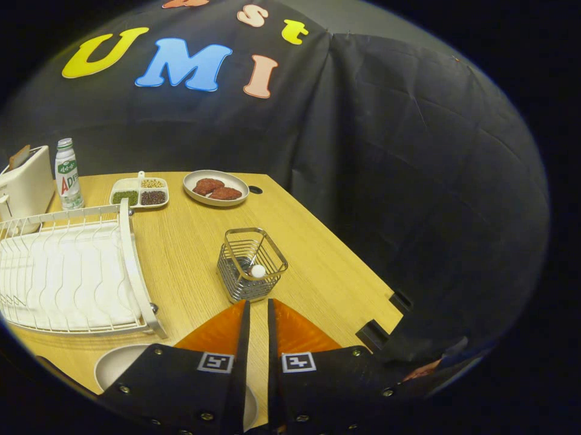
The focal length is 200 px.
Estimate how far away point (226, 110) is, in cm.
71.2
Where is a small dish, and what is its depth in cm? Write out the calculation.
Pixel: (232, 182)
Edge pixels: (183, 181), (248, 195)
Apparent size = sqrt((248 - 183)**2 + (195 - 181)**2) = 66 px
Real size ~ 21.5 cm
Depth = focal length * real size / apparent size = 200 * 21.5 / 66 = 65.2 cm
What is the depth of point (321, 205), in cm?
111.4
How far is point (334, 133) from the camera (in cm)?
91.0
